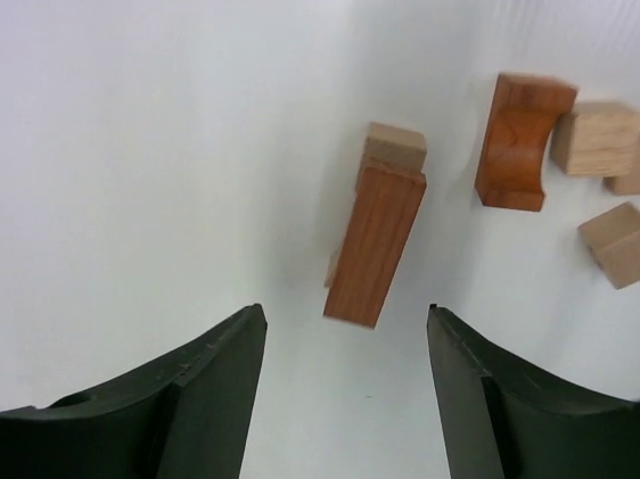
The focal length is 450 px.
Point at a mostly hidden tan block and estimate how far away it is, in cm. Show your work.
Position in the image: (394, 146)
Edge pixels: (362, 156), (422, 168)
Size in the image = √((422 - 362)² + (168 - 156)²) = 61 px
True size ≈ 2.9 cm
Depth = focal length × true size / size in the image = 450 × 2.9 / 61 = 21.4 cm
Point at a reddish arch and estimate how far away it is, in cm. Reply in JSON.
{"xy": [517, 140], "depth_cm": 22.2}
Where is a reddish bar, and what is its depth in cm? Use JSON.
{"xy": [375, 246], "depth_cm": 21.9}
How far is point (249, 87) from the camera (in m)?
0.228
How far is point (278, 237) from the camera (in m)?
0.271
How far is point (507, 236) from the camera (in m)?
0.261
